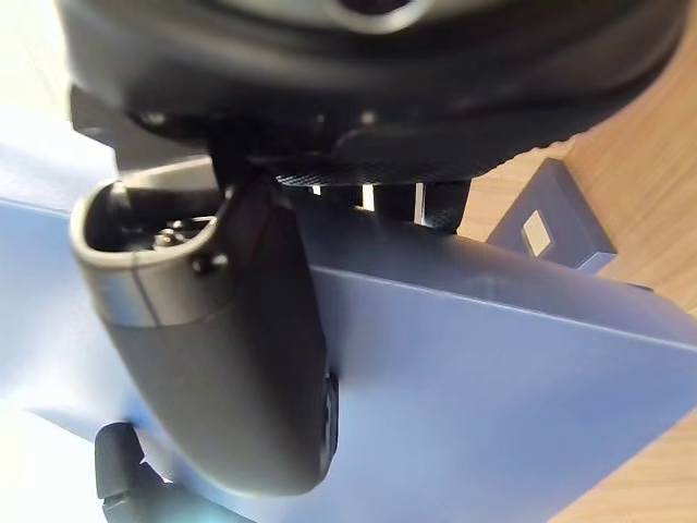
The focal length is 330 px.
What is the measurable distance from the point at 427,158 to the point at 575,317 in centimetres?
5.3

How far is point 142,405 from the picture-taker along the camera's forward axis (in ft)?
0.495

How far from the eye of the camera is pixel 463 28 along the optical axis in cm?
4.1

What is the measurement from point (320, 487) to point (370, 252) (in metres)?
0.119

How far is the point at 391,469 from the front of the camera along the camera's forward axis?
0.128 meters

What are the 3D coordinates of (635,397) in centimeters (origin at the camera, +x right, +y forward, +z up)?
(7.5, 8.8, -3.5)

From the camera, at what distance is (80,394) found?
0.156 metres

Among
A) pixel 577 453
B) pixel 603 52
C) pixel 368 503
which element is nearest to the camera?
pixel 603 52

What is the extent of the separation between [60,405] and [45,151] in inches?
5.41

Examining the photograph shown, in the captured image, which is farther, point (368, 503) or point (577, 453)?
point (368, 503)

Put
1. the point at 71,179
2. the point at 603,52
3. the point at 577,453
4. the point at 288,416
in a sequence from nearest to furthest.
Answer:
the point at 603,52 → the point at 288,416 → the point at 71,179 → the point at 577,453

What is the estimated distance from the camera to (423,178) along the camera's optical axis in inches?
2.79

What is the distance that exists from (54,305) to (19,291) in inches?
0.45

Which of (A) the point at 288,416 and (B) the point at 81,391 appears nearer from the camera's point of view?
(A) the point at 288,416

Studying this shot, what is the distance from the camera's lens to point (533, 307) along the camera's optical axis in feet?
0.254

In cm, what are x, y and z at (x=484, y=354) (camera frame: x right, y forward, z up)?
(3.3, 8.5, -2.3)

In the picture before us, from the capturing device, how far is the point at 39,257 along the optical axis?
9.4 cm

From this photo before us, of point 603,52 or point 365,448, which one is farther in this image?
point 365,448

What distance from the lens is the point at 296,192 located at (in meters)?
0.090

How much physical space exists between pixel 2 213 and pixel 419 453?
0.479 ft

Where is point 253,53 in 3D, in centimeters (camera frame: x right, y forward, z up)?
(-1.3, 4.2, 2.7)

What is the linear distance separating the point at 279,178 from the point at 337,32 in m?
0.035

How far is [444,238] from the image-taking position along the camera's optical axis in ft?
0.309
